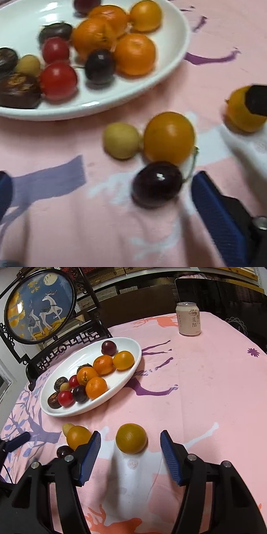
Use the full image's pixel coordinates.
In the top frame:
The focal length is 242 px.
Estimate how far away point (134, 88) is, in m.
0.162
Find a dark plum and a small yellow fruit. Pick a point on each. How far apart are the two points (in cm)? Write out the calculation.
Dark plum: pixel (157, 184), depth ≈ 12.8 cm
Small yellow fruit: pixel (121, 141), depth ≈ 15.3 cm
Difference across the image ≈ 2.8 cm
Depth difference = 15.3 - 12.8 = 2.5 cm
Straight-line distance = √(difference across the image² + depth difference²) = √(2.8² + 2.5²) = 3.8 cm
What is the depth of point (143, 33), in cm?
26.6
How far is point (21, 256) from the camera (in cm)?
12.2
